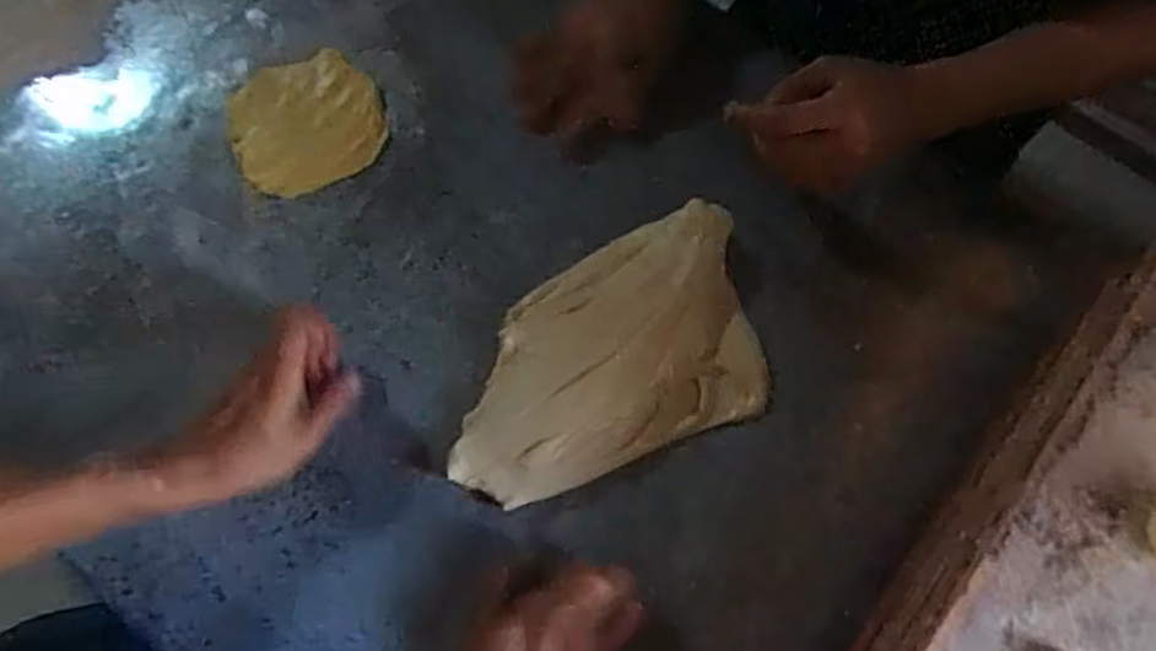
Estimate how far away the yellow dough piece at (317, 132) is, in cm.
64.7
